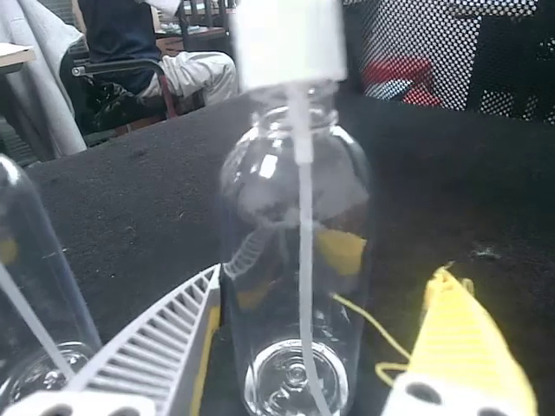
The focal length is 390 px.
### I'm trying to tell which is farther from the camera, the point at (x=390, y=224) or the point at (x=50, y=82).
The point at (x=50, y=82)

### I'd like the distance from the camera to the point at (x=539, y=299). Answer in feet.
0.6ft

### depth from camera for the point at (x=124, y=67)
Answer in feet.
4.9ft

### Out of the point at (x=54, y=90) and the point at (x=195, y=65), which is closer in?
The point at (x=54, y=90)

